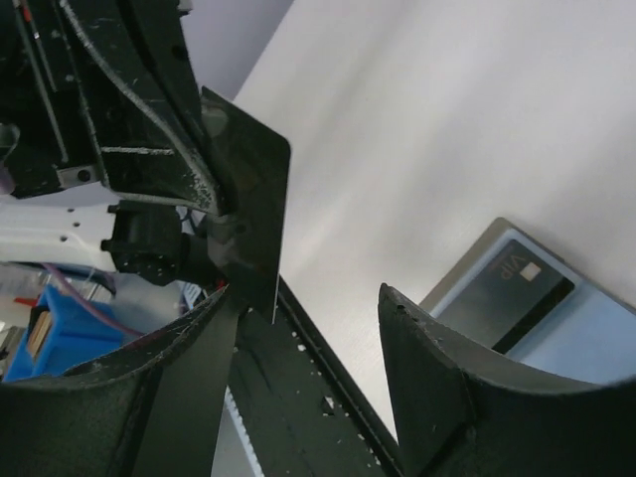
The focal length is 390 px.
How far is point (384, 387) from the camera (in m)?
0.328
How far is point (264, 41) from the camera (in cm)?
70.5
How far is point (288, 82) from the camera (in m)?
0.566
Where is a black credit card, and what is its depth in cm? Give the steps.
Pixel: (518, 288)
Edge pixels: (478, 275), (533, 327)
Span in pixels = sqrt((533 - 478)^2 + (327 - 275)^2) = 76 px
Actual span ≈ 5.2 cm
Distance from the camera = focal length * actual span / span in pixels = 390 * 5.2 / 76 = 26.7 cm
